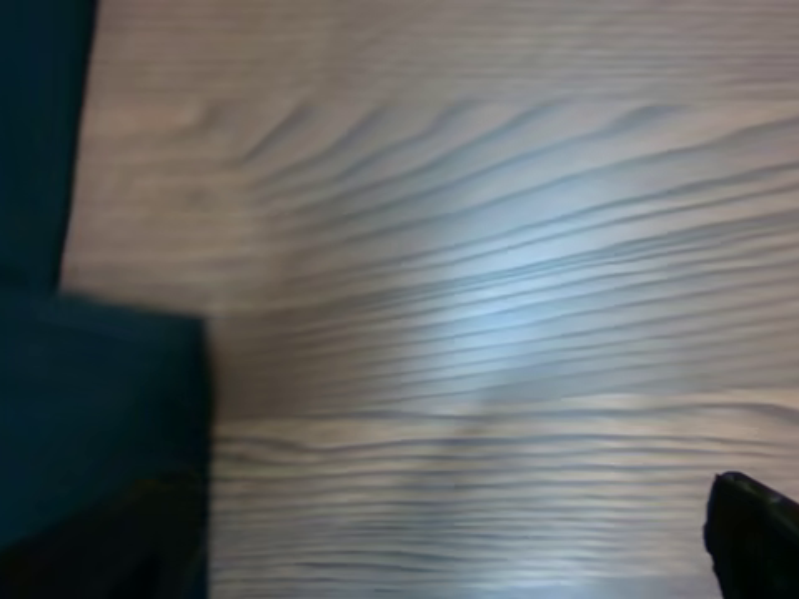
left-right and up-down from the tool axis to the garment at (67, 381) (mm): 142 left / 41 down
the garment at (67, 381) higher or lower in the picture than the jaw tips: higher
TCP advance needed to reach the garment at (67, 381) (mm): 92
